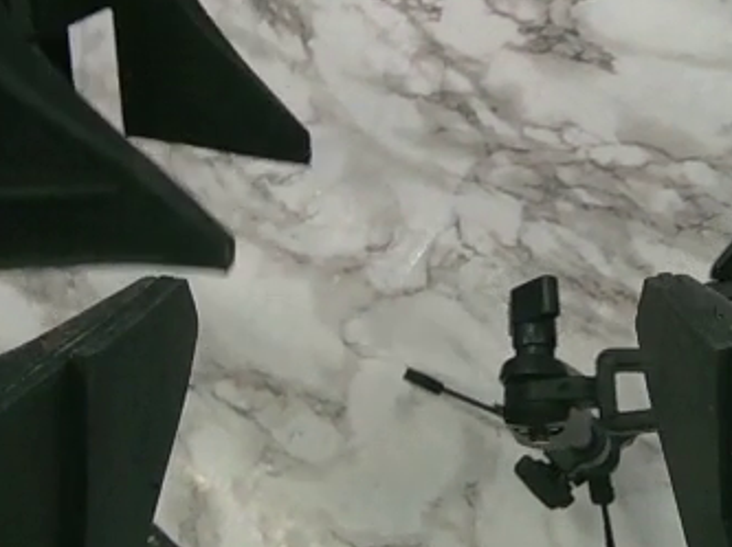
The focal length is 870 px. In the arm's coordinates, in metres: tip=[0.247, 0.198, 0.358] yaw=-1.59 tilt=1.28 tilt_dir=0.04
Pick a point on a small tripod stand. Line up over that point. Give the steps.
Small tripod stand: pixel (563, 414)
Where the gripper would land: (567, 459)
Gap right in the picture ≈ 0.020 m
Gap up in the picture ≈ -0.014 m (measured in the arm's xy plane; from this camera angle, the point appears above the landing spot)
Picture right, in the arm's axes = (cos(yaw), sin(yaw)) = (cos(-1.59), sin(-1.59)) = (-0.019, -1.000)
Picture up, in the arm's axes = (-sin(yaw), cos(yaw)) = (1.000, -0.019)
Move = gap right × picture right + gap up × picture up = 0.020 × (-0.019, -1.000) + (-0.014) × (1.000, -0.019) = (-0.014, -0.020) m
New position = tip + move = (0.247, 0.198) + (-0.014, -0.020) = (0.233, 0.178) m
Distance to move = √((-0.014)² + (-0.020)²) = 0.024 m
Lined up before the move (within 0.02 m)? 0.024 ≥ 0.02, so no
